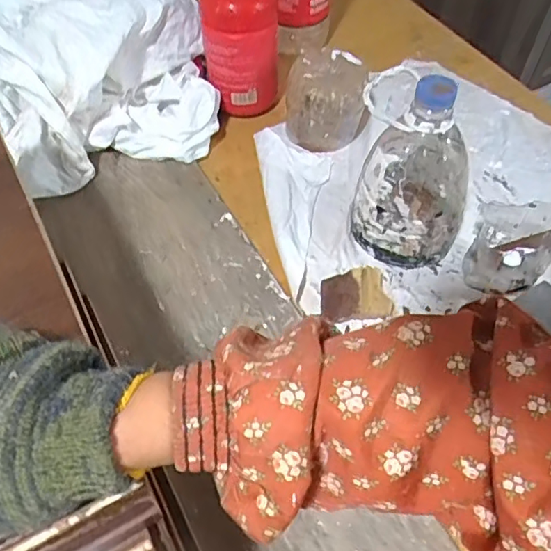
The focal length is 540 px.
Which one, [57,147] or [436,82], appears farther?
[57,147]

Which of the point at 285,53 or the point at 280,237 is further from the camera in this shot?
the point at 285,53

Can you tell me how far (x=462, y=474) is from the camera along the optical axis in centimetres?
24.0

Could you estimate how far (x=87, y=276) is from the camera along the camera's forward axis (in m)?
0.507

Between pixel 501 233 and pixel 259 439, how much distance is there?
0.387m

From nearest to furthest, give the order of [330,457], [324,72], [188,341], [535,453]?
[535,453] < [330,457] < [188,341] < [324,72]

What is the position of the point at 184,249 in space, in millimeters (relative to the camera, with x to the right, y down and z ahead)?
(-90, -26, 532)

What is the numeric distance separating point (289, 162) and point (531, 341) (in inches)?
15.96

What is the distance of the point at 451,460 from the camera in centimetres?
23.9

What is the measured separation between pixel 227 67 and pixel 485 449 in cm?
51.8

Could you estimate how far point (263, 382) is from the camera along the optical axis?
0.224m

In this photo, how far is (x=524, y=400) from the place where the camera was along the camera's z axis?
0.727 ft

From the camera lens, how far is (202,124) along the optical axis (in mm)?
607

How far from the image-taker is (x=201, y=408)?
0.760 feet

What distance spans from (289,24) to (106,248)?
426mm

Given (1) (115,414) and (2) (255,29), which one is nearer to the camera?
(1) (115,414)

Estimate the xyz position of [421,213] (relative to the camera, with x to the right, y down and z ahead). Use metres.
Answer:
(0.126, -0.053, 0.460)

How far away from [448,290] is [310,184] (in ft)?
0.613

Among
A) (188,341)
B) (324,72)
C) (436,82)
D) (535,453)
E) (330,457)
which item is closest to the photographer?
(535,453)

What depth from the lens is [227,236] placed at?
21.27 inches

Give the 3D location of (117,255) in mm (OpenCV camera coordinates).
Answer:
(-155, -19, 525)

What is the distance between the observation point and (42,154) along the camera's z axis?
1.851ft

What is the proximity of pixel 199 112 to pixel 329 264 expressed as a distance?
23.8 cm
